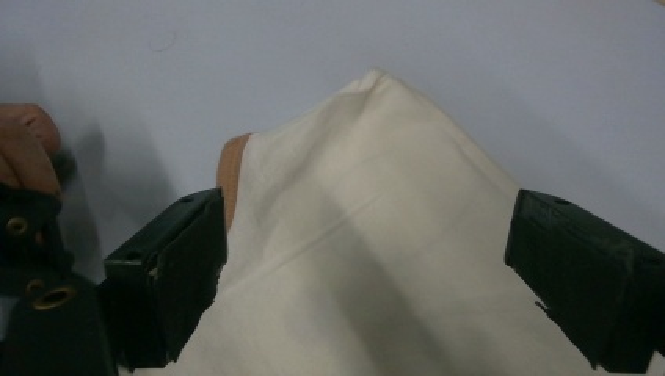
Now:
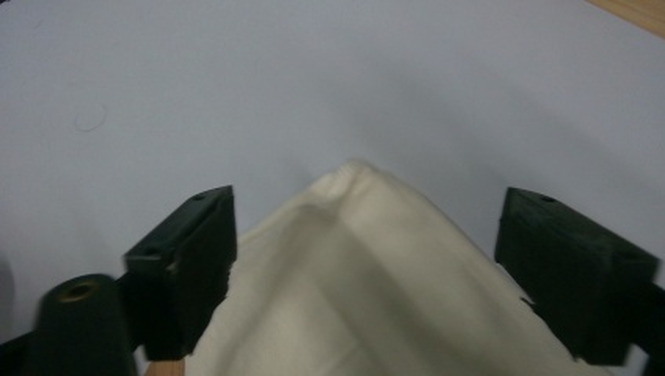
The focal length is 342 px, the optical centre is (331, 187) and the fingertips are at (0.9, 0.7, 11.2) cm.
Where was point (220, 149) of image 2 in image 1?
[266, 61]
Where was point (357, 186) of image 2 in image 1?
[379, 87]
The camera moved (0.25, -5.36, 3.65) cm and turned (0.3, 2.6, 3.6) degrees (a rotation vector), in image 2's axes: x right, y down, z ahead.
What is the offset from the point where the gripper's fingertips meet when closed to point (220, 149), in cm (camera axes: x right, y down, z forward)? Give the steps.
Match in image 1: (266, 61)
Lens distortion: small
Corrected for the turn = (266, 61) rotated by (-0.3, -2.6, -3.6) degrees = (242, 67)
Disparity in y = 67 - 149 = -82 px
Pixels from centre = 67 - 187 = -120 px
Depth = (focal length × move down - pixels from centre × move ahead) / disparity = (342 × (-5.36) - (-120) × 3.65) / (-82) = (-1833.12 - (-438)) / (-82) = -1395.12 / (-82) = 17.0 cm
Right of the camera = (x - centre x) × depth / focal length = (220 - 331) × 17.0 / 342 = -5.5 cm
Down from the camera = (y - centre y) × depth / focal length = (149 - 187) × 17.0 / 342 = -1.9 cm
Offset = (right, down, depth) - fingertips = (-5.5, -1.9, 17.0) - (0.9, 0.7, 11.2) = (-6.4, -2.6, 5.8) cm
Between the fingers? no
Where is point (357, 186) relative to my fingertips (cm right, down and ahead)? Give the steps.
Match in image 1: (379, 87)
Lens distortion: small
Corrected for the turn = (379, 87) rotated by (-0.3, -2.6, -3.6) degrees = (357, 87)
Disparity in y = 87 - 186 = -99 px
Pixels from centre = 87 - 187 = -100 px
Depth = (focal length × move down - pixels from centre × move ahead) / disparity = (342 × (-5.36) - (-100) × 3.65) / (-99) = (-1833.12 - (-365)) / (-99) = -1468.12 / (-99) = 14.8 cm
Right of the camera = (x - centre x) × depth / focal length = (357 - 331) × 14.8 / 342 = 1.1 cm
Down from the camera = (y - centre y) × depth / focal length = (186 - 187) × 14.8 / 342 = 0.0 cm
Offset = (right, down, depth) - fingertips = (1.1, 0.0, 14.8) - (0.9, 0.7, 11.2) = (0.2, -0.7, 3.6) cm
Between the fingers? no
